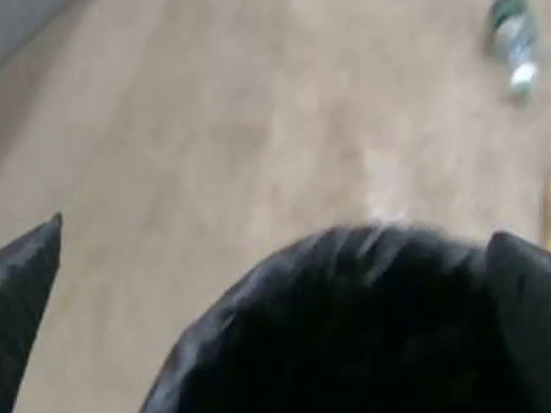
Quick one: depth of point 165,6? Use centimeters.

89.7 centimeters

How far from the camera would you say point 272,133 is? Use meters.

0.740 meters

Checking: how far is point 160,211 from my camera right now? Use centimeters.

63.5 centimeters

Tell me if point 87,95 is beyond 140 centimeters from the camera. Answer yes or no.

No

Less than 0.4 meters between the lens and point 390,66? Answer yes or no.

No

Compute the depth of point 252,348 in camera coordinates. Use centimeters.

23.9 centimeters

